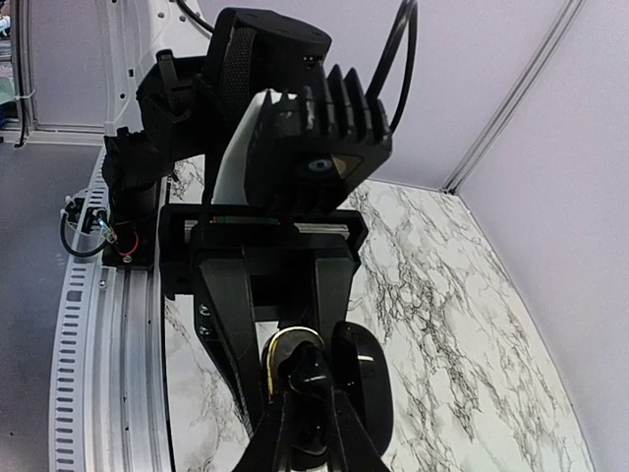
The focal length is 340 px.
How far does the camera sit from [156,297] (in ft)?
1.24

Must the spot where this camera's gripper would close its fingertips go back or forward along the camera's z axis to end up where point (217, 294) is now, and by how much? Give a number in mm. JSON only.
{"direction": "forward", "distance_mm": 32}

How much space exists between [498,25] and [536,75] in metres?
0.18

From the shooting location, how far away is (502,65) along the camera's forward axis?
63.4cm

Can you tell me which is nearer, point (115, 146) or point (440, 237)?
point (115, 146)

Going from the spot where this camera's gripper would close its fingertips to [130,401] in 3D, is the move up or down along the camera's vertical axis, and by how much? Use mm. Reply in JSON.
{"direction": "down", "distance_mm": 121}

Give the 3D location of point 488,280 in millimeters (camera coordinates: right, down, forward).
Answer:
(387, 99, 641)

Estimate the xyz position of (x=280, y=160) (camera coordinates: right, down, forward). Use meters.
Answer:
(-0.007, -0.020, 0.092)

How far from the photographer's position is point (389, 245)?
59.8 cm

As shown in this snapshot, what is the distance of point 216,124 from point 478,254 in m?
0.66

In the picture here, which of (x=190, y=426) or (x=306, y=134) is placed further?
(x=190, y=426)

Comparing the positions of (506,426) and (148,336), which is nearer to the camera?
(148,336)

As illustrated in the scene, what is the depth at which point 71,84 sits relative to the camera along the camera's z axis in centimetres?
45.4

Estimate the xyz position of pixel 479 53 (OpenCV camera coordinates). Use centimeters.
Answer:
(37.9, -39.4, 60.3)

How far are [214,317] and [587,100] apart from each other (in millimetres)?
820

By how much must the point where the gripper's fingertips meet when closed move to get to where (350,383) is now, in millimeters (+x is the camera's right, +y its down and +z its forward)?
(14, -2, 11)

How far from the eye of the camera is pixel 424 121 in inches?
28.44

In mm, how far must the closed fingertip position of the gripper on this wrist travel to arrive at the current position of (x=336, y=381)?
21

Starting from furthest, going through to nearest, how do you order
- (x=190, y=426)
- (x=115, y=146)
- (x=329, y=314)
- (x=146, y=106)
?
1. (x=115, y=146)
2. (x=190, y=426)
3. (x=146, y=106)
4. (x=329, y=314)

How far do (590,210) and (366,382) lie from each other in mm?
715

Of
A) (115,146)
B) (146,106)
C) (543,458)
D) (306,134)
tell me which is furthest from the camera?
(543,458)

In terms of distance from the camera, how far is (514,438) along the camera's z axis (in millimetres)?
398

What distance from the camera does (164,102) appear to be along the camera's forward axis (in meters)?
0.22

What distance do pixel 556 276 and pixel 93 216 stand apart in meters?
0.87

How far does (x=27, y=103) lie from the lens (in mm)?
429

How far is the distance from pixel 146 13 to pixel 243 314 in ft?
0.82

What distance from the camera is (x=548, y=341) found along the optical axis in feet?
1.92
